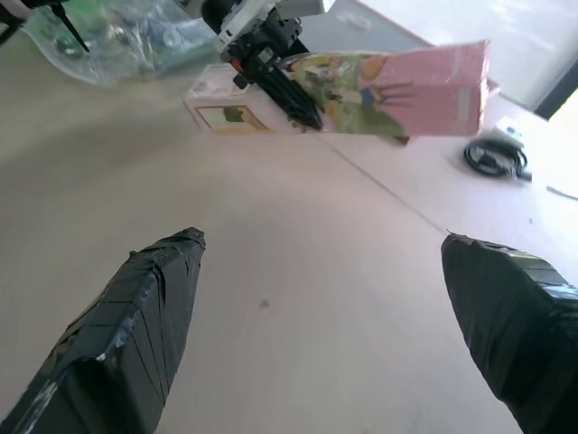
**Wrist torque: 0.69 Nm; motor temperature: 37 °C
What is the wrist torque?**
0.69 Nm

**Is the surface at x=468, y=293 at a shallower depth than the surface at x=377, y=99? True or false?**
true

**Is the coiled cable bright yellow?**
No, the coiled cable is black.

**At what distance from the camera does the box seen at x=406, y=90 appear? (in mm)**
257

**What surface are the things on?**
A plain, pale tabletop

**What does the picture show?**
A wrist-camera view of a pale tabletop between two black-wrapped gripper fingers, with another robot gripper at a pink, colourfully printed package, a clear plastic bag and a coiled cable further back.

